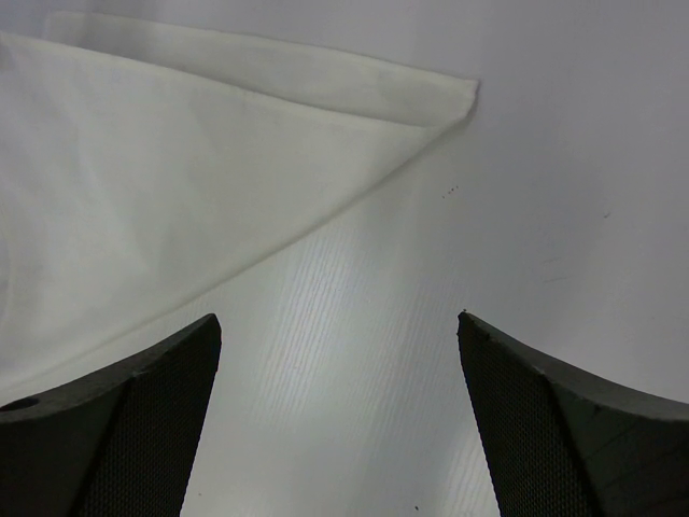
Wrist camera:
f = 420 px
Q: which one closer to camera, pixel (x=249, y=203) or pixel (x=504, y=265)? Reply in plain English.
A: Comparing pixel (x=249, y=203) with pixel (x=504, y=265), the nearer to the camera is pixel (x=504, y=265).
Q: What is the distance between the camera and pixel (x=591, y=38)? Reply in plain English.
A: In this image, the depth of pixel (x=591, y=38) is roughly 11.5 inches.
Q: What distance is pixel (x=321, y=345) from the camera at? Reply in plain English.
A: Along the camera's viewing axis, pixel (x=321, y=345) is 13.9 inches out.
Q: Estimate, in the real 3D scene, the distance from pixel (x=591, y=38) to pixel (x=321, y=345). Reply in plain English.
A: The Euclidean distance from pixel (x=591, y=38) to pixel (x=321, y=345) measures 11.9 inches.
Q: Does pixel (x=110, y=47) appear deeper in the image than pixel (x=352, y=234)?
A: yes
